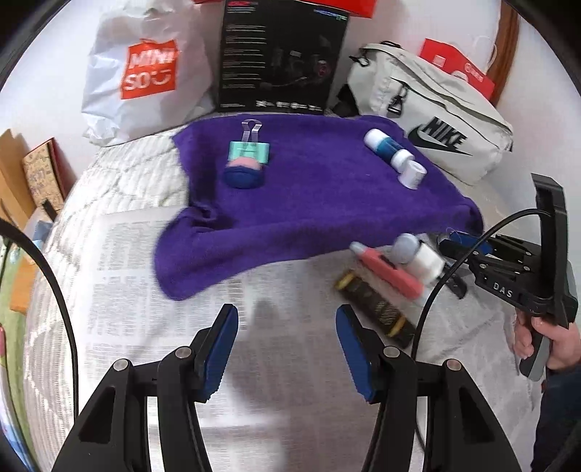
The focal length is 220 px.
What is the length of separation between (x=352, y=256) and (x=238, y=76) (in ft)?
1.14

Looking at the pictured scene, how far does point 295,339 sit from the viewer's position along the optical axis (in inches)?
5.77

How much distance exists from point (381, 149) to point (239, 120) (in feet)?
0.68

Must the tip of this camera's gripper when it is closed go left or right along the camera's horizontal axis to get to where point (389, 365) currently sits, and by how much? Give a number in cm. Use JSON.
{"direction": "right", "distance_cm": 3.7}

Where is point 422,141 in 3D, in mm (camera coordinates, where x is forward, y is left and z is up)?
(321, -250, 204)

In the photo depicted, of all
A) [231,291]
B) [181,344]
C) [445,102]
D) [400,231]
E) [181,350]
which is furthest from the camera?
[445,102]

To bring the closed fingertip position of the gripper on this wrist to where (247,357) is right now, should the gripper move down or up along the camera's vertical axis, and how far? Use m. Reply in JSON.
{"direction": "down", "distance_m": 0.035}

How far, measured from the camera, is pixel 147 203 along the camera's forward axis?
201 mm

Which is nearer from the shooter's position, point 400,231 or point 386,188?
point 400,231

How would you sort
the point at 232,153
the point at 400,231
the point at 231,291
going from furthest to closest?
the point at 232,153, the point at 400,231, the point at 231,291

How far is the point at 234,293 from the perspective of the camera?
16.2cm

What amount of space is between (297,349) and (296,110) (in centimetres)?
40.5

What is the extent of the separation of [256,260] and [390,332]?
0.12 meters

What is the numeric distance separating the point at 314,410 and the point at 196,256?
126 millimetres

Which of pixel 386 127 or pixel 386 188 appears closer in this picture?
pixel 386 188

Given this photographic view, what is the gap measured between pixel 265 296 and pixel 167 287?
0.239 ft

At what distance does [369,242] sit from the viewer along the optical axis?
193mm

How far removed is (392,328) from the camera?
0.15m

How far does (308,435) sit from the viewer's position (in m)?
0.10

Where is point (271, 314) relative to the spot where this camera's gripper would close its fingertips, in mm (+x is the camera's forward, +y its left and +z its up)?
(25, 11, -10)

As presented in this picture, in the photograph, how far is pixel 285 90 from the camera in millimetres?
327

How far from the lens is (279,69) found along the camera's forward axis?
0.29 m

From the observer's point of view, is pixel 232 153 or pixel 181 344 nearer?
pixel 181 344

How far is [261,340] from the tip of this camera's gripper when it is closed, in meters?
0.03

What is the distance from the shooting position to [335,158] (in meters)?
0.28

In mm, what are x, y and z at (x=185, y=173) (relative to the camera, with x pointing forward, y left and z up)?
(176, 91, 70)

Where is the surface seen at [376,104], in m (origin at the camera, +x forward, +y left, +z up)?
(0.315, -0.162, 0.267)
